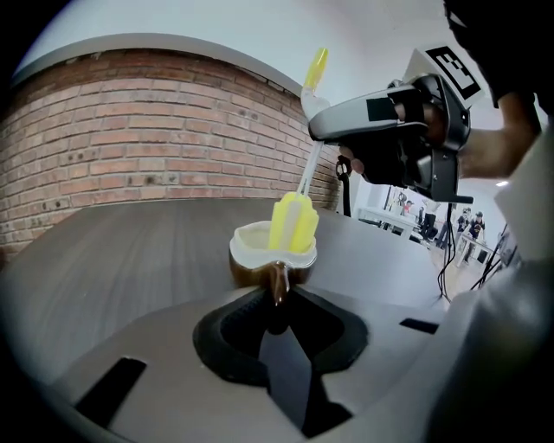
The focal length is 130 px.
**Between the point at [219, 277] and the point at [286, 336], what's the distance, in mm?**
107 mm

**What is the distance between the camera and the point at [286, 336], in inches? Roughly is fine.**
4 in

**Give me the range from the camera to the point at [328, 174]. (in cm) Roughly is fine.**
110 cm

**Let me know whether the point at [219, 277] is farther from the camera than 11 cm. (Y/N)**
Y

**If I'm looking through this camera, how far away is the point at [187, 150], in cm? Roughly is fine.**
45 cm

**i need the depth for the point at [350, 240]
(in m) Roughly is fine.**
0.33 m

